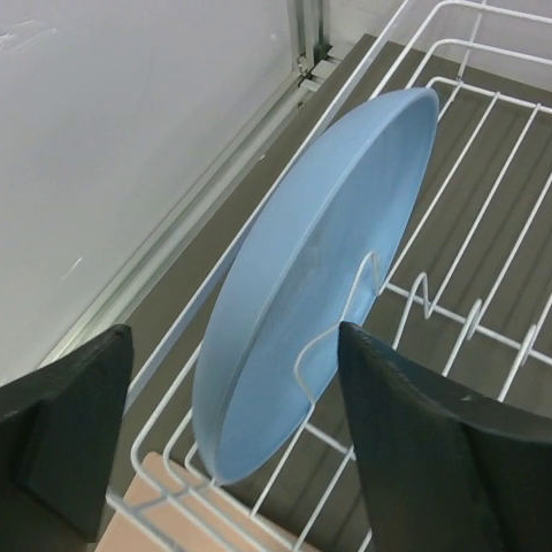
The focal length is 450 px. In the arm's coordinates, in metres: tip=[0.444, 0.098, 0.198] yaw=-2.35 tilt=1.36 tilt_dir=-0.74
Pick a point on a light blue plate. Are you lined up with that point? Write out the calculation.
Light blue plate: at (340, 227)
Spot straight below the gripper: (232, 334)
Error right in the picture ≈ 0.045 m
Error up in the picture ≈ 0.073 m
Picture right, in the arm's axes = (cos(yaw), sin(yaw)) = (cos(-2.35), sin(-2.35)) = (-0.703, -0.711)
Picture up, in the arm's axes = (-sin(yaw), cos(yaw)) = (0.711, -0.703)
Move = error right × picture right + error up × picture up = 0.045 × (-0.703, -0.711) + 0.073 × (0.711, -0.703) = (0.020, -0.083) m
New position = tip + move = (0.444, 0.098) + (0.020, -0.083) = (0.464, 0.015) m
Length of the move = √(0.020² + (-0.083)²) = 0.085 m
Lined up (within 0.02 m)? 0.085 ≥ 0.02, so no
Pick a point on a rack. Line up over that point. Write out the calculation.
Rack: at (483, 293)
Spot straight below the gripper: (232, 334)
Error right in the picture ≈ 0.147 m
Error up in the picture ≈ 0.080 m
Picture right, in the arm's axes = (cos(yaw), sin(yaw)) = (cos(-2.35), sin(-2.35)) = (-0.703, -0.711)
Picture up, in the arm's axes = (-sin(yaw), cos(yaw)) = (0.711, -0.703)
Move = error right × picture right + error up × picture up = 0.147 × (-0.703, -0.711) + 0.080 × (0.711, -0.703) = (-0.046, -0.161) m
New position = tip + move = (0.444, 0.098) + (-0.046, -0.161) = (0.398, -0.063) m
Length of the move = √((-0.046)² + (-0.161)²) = 0.167 m
Lined up already (within 0.02 m)? 0.167 ≥ 0.02, so no
